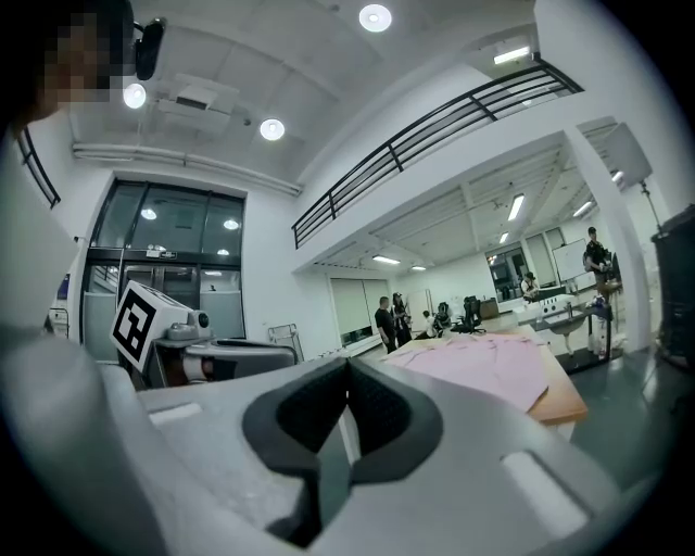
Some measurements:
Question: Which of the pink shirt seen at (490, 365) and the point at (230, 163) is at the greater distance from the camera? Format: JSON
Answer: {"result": "point at (230, 163)"}

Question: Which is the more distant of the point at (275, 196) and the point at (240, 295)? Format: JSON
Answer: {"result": "point at (275, 196)"}

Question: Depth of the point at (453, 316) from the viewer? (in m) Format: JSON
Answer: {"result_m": 6.02}

